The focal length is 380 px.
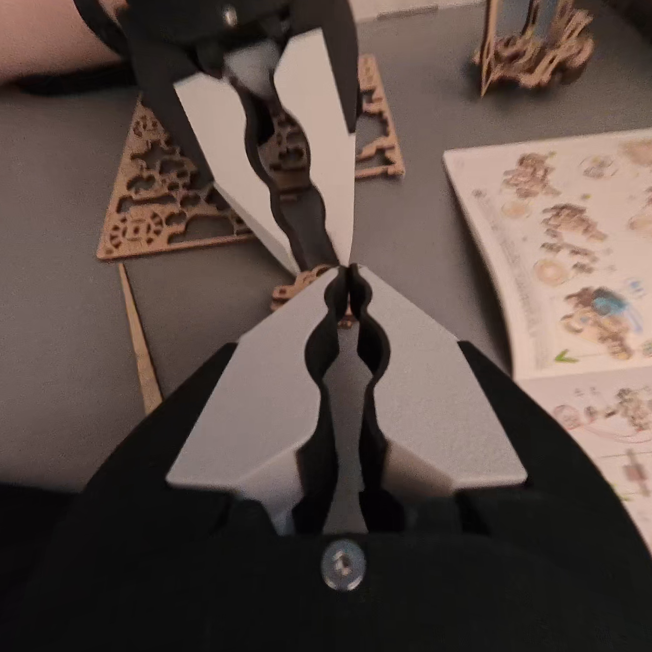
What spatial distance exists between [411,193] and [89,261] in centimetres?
19.2

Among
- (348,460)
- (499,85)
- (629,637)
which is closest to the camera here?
(629,637)

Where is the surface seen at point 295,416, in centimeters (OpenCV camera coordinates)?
(-0.6, 1.8, 7.8)

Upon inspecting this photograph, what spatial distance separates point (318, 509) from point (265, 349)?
90 mm

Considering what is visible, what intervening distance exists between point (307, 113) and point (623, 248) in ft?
0.534

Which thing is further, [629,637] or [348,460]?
[348,460]

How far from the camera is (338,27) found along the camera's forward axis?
0.473 ft

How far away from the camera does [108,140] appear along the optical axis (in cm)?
27.0

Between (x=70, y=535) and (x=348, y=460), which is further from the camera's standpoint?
(x=348, y=460)

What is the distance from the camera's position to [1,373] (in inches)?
7.82

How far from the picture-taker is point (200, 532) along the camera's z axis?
61mm

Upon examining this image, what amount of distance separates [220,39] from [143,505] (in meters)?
0.171

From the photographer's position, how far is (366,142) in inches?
9.52

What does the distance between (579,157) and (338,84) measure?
0.161m

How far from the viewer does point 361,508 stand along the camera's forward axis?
0.502 ft

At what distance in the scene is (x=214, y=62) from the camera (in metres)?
0.155

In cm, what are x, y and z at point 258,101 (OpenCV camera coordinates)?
(-3.3, -11.2, 18.2)

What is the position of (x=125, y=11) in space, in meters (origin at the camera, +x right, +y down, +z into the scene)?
(-0.080, -0.127, 0.149)

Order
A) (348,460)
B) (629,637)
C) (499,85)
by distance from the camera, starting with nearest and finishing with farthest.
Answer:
(629,637)
(348,460)
(499,85)

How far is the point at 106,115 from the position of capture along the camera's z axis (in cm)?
28.4

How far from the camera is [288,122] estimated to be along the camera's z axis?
254mm

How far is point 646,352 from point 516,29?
0.278 m
